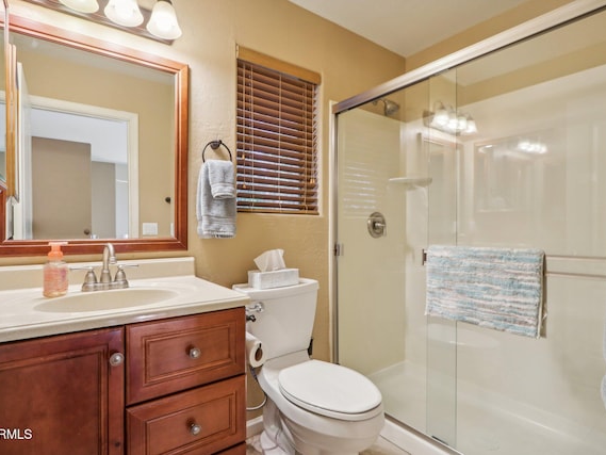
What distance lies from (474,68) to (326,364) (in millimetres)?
1580

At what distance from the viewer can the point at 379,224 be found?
2071mm

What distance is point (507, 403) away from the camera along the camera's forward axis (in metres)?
1.82

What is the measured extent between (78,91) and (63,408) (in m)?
1.13

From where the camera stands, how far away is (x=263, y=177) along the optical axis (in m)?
1.80

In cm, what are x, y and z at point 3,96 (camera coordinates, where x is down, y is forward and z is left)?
(-41, 104, 94)

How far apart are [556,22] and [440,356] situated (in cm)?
159

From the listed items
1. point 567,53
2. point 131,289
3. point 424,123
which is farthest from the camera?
point 424,123

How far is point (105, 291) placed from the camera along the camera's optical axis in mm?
1181

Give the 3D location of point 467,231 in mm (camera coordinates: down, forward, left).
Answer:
(22, 1762, -851)

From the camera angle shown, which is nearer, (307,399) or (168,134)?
(307,399)

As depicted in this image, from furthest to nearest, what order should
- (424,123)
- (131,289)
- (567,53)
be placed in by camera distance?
(424,123) > (567,53) > (131,289)

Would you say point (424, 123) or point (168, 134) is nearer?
point (168, 134)

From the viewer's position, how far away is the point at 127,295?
1212 millimetres

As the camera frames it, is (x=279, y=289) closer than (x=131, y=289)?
No

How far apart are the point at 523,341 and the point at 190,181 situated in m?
1.90

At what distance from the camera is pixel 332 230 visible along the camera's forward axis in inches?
80.3

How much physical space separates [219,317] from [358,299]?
1.21 metres

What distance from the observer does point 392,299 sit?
2084 mm

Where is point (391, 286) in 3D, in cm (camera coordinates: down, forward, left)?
(36, 208, -54)

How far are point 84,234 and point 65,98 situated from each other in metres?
0.53

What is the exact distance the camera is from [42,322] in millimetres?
780

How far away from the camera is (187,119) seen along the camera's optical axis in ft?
5.02
